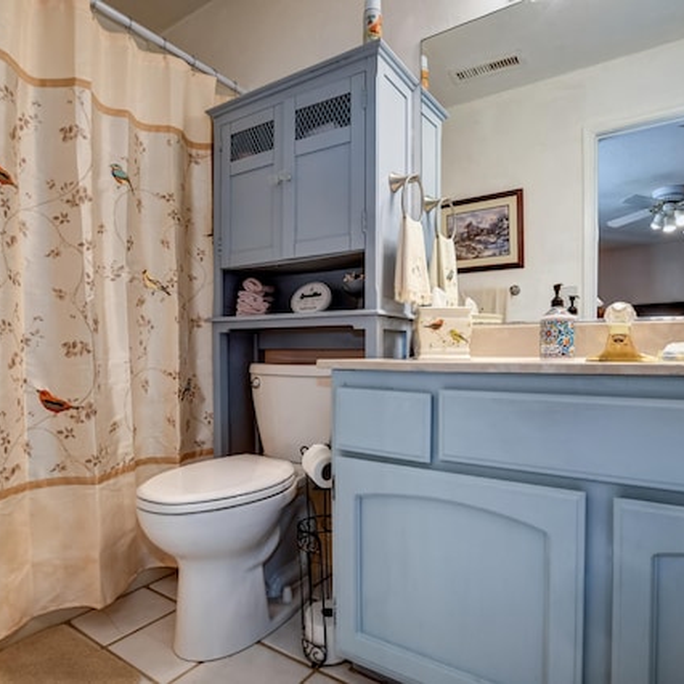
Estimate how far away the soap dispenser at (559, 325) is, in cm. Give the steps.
Edges: (557, 283), (557, 358)
True span ~ 19.2 cm
Span in the image = 358 - 283 = 75 px
Focal length ~ 450 px
Distance from the camera = focal length * true span / span in the image = 450 * 19.2 / 75 = 115.2 cm
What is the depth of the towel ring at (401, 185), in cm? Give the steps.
Edges: (416, 173), (416, 219)
True span ~ 14.7 cm
Span in the image = 219 - 173 = 46 px
Distance from the camera = focal length * true span / span in the image = 450 * 14.7 / 46 = 143.8 cm
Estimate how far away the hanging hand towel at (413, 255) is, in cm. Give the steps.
Edges: (407, 214), (414, 306)
True span ~ 28.1 cm
Span in the image = sqrt((414 - 407)**2 + (306 - 214)**2) = 92 px
Distance from the camera = focal length * true span / span in the image = 450 * 28.1 / 92 = 137.4 cm
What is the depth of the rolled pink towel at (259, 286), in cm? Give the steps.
Edges: (241, 282), (274, 290)
True span ~ 13.2 cm
Span in the image = sqrt((274 - 241)**2 + (290 - 282)**2) = 34 px
Distance from the camera = focal length * true span / span in the image = 450 * 13.2 / 34 = 174.7 cm
